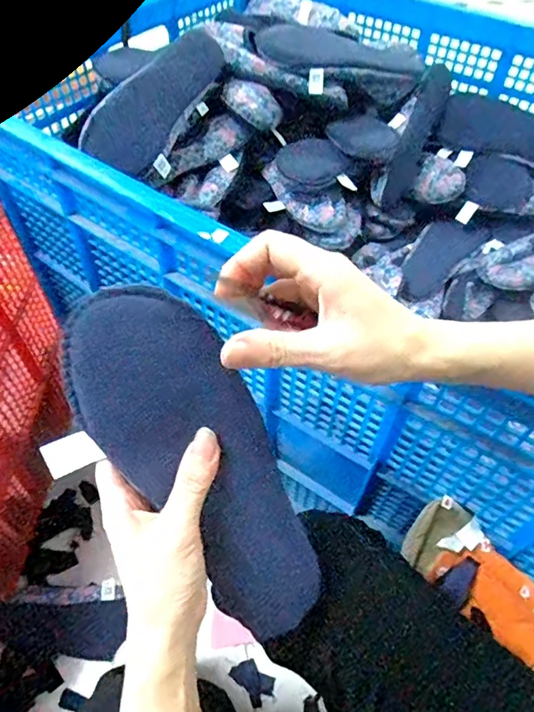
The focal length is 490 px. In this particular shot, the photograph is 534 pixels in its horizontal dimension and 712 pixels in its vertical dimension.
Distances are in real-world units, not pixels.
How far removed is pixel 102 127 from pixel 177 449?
1.784ft

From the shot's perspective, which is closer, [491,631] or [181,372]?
[181,372]

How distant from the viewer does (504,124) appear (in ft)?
2.96

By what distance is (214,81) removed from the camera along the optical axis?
0.76m

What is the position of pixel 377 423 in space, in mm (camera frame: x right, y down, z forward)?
(110, 68, 496)

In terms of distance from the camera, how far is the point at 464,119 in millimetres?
925

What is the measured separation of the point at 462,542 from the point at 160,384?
1.183 feet

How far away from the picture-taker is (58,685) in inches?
29.10

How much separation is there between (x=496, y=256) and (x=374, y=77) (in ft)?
1.22

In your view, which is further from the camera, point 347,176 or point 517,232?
point 517,232

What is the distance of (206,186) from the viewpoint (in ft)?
2.47

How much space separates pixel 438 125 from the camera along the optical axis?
94.0cm

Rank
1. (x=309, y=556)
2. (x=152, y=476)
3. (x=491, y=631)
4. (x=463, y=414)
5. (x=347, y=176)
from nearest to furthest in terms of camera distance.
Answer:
1. (x=152, y=476)
2. (x=309, y=556)
3. (x=463, y=414)
4. (x=491, y=631)
5. (x=347, y=176)

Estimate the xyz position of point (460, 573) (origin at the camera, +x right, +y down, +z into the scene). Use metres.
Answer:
(0.196, 0.220, 0.500)

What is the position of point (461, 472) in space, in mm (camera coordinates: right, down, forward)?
(187, 112, 475)

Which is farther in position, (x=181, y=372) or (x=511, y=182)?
(x=511, y=182)

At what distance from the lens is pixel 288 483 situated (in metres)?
0.71

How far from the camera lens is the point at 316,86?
0.79m

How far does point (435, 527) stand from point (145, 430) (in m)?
0.34

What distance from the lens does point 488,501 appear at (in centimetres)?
48.1

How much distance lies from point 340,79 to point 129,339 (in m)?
0.71

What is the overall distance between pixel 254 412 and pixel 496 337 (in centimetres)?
16.0

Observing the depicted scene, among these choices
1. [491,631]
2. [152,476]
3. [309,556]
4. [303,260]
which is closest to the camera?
[303,260]
